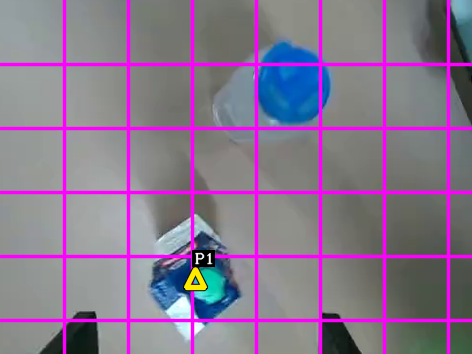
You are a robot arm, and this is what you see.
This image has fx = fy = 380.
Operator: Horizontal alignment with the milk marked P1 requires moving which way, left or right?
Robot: Left.
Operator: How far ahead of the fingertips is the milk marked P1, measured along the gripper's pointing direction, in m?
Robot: Around 0.208 m.
